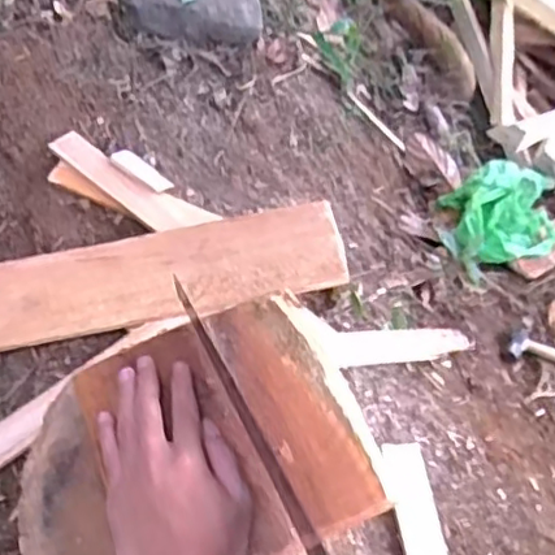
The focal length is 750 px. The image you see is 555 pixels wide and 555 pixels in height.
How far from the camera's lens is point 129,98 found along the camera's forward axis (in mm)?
926

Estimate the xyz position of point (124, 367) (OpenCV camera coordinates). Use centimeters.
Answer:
(-11.6, 6.8, 55.8)

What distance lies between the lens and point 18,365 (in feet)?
2.445

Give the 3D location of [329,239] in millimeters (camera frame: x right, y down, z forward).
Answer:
(53, -38, 778)

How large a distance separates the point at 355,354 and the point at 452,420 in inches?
4.94

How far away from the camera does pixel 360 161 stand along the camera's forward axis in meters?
1.030

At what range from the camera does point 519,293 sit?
41.33 inches

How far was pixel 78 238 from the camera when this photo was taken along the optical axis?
0.825 metres

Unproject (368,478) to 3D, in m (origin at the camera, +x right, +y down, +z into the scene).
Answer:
(0.064, 0.141, 0.528)

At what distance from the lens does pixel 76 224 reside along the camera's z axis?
32.66 inches

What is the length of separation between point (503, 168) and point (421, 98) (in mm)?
182

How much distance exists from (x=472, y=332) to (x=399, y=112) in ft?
1.217

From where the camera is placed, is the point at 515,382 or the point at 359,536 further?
the point at 515,382

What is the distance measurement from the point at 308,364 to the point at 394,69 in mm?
723

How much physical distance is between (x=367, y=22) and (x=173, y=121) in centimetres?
42.7

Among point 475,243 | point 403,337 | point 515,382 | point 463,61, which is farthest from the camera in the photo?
point 463,61

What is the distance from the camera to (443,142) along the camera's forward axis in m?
1.151

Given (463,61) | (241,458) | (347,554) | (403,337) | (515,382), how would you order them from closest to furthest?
(241,458)
(347,554)
(403,337)
(515,382)
(463,61)

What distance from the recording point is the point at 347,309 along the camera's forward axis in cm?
82.9

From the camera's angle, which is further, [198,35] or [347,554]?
[198,35]

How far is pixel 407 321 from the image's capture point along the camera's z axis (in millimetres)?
883

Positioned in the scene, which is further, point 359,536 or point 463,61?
point 463,61

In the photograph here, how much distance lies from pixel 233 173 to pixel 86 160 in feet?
0.570
